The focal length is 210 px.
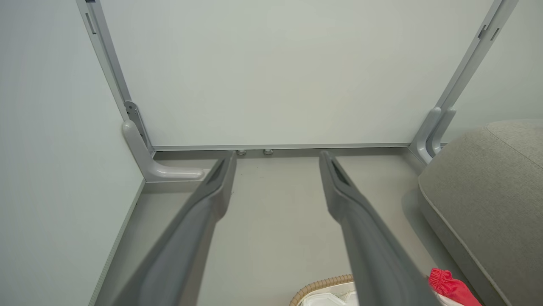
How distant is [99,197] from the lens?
374mm

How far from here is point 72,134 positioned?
0.313 m

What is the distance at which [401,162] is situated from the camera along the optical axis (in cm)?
81.1

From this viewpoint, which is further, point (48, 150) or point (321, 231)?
point (321, 231)

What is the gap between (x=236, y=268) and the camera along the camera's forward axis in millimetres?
480

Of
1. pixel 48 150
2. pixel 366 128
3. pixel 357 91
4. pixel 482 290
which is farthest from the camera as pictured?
pixel 366 128

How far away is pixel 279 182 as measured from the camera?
2.272 feet

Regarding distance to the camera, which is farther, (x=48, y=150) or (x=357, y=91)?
(x=357, y=91)

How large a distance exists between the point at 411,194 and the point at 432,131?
262mm

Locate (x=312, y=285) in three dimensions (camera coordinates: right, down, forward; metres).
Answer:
(0.066, 0.227, 0.332)

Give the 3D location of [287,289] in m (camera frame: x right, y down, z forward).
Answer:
(0.034, 0.320, 0.454)

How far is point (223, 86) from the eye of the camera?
559mm

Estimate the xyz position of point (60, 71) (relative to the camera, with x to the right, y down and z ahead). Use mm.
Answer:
(-311, -109, 286)

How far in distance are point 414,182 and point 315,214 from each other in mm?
406

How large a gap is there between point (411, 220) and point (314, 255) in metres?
0.329

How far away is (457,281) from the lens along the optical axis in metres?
0.320

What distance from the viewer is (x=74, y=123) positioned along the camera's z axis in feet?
1.041

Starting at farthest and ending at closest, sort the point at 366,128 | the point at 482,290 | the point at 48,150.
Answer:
the point at 366,128, the point at 482,290, the point at 48,150

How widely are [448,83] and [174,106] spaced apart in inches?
33.36

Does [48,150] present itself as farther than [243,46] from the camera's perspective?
No

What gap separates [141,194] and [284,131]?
47.4 centimetres

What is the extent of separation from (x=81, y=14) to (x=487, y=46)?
3.271 ft

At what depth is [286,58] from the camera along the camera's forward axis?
53.5cm
